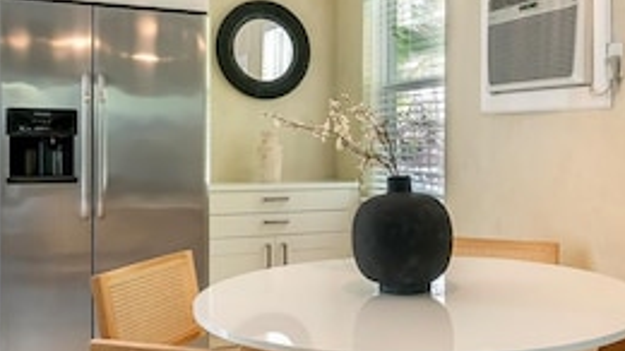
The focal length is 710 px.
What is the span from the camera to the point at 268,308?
163cm

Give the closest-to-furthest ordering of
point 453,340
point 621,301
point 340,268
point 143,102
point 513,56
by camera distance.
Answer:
1. point 453,340
2. point 621,301
3. point 340,268
4. point 513,56
5. point 143,102

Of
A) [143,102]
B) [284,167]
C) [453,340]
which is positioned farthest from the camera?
[284,167]

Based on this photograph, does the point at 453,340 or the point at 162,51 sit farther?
the point at 162,51

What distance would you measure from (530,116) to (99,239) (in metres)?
1.90

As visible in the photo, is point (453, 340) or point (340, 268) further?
point (340, 268)

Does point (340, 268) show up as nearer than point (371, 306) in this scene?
No

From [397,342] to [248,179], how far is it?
9.60ft

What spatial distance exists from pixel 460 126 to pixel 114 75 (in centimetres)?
153

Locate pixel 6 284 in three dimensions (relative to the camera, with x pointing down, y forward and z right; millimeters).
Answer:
(443, 3130, -1235)

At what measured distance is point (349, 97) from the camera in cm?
412

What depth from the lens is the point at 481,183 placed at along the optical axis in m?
3.02

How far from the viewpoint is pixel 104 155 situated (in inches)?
127

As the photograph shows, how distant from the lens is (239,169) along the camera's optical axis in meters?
4.17

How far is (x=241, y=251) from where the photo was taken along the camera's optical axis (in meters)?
3.69

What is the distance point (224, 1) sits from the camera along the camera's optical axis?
4097mm

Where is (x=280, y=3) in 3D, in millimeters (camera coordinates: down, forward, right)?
(-1016, 4228, -174)

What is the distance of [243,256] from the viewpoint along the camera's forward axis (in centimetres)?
370

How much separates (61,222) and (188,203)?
53 cm

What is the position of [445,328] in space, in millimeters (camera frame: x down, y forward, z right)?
(305, 1424, 273)

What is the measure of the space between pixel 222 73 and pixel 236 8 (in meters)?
0.38

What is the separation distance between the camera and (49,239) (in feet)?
10.4

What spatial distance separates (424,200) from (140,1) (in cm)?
211
